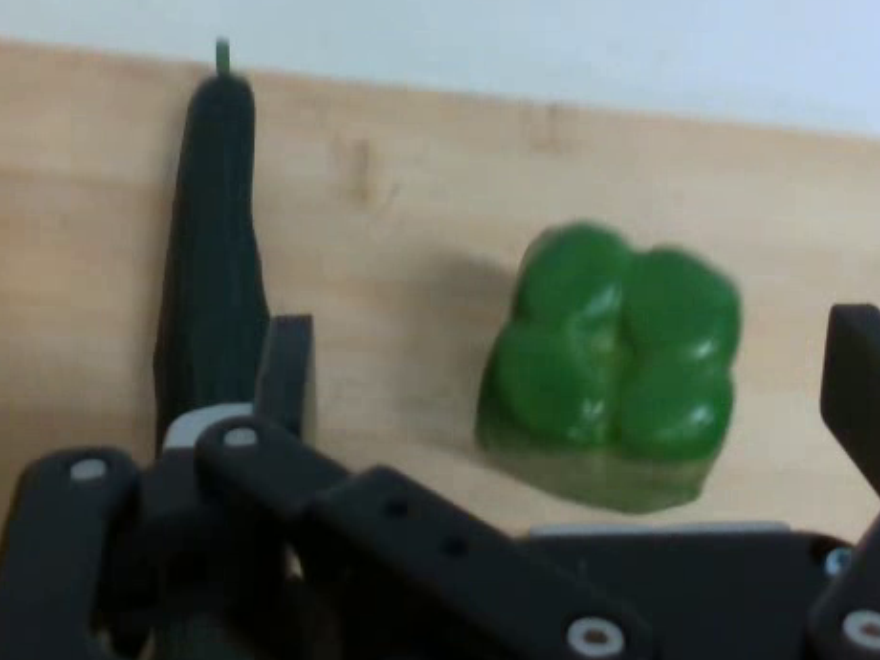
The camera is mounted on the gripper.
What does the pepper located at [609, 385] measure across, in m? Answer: approx. 0.057 metres
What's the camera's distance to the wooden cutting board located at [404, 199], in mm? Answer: approx. 369 millimetres
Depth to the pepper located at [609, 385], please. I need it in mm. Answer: approx. 274 millimetres
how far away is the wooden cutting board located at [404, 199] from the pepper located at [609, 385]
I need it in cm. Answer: approx. 11.5 centimetres
